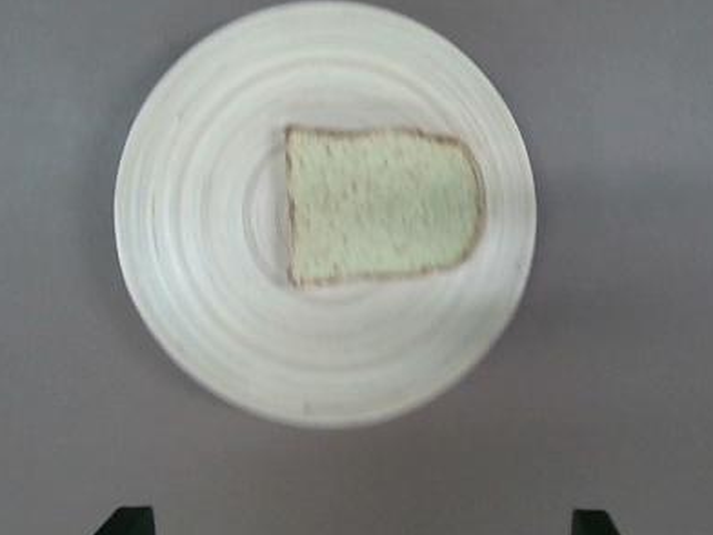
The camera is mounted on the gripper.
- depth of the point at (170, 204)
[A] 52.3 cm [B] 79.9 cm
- A
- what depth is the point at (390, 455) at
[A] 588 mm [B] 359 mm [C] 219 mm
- A
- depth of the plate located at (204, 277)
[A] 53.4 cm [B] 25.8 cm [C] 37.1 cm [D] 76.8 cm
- A
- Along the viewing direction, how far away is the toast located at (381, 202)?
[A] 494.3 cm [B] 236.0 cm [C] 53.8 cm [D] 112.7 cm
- C
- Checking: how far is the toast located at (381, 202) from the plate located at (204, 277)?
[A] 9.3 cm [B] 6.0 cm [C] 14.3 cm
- C
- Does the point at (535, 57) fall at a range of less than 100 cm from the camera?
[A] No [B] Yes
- B
